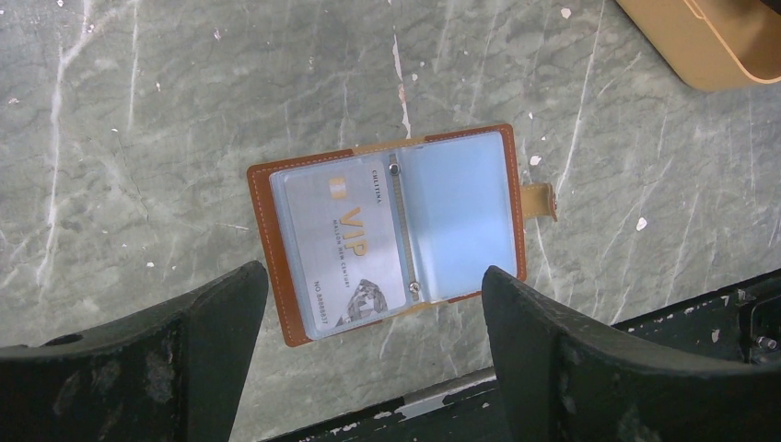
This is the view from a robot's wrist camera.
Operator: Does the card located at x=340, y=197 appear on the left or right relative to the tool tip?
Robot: Compared with the jaws, the card is off to the left.
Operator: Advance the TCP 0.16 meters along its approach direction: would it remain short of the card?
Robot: no
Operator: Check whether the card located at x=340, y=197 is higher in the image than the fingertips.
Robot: Yes.
